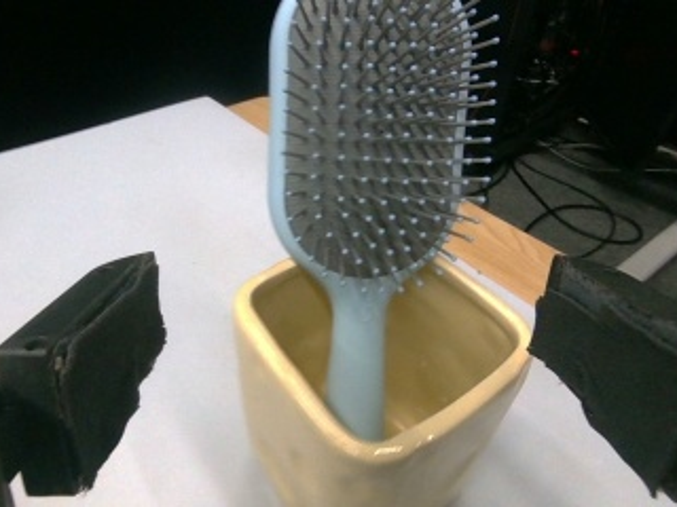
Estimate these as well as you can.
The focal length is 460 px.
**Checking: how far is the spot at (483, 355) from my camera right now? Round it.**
18 cm

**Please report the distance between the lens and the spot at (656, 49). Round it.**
145 cm

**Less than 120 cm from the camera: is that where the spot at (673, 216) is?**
No

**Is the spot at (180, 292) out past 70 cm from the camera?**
No

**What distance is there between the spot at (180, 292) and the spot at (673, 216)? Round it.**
174 cm

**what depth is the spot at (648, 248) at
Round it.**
138 cm

